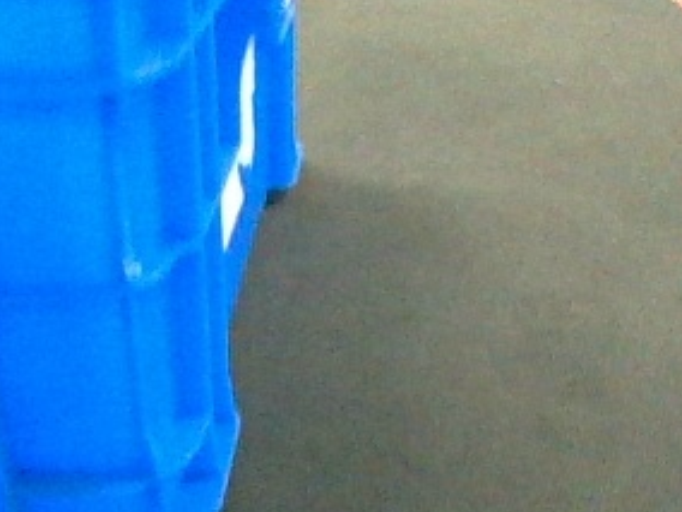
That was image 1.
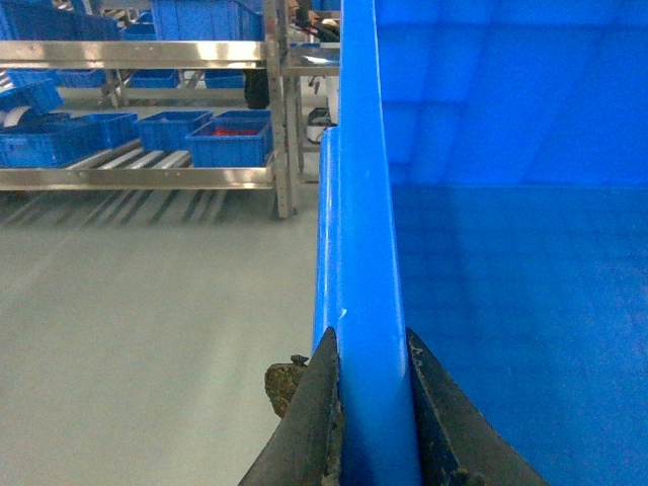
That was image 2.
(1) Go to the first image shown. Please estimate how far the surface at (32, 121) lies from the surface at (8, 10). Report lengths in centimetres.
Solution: 2.3
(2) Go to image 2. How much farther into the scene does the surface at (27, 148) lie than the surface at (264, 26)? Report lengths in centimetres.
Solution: 24.5
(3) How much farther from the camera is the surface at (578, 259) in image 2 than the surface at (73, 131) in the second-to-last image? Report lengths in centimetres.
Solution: 9.1
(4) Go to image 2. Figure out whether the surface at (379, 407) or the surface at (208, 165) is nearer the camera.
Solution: surface at (379, 407)
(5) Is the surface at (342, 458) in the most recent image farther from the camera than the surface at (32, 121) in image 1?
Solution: no
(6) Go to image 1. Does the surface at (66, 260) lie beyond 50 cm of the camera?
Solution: no
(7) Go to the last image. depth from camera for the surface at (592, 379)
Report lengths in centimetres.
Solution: 24.8
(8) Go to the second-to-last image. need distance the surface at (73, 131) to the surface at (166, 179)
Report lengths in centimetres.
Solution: 3.1
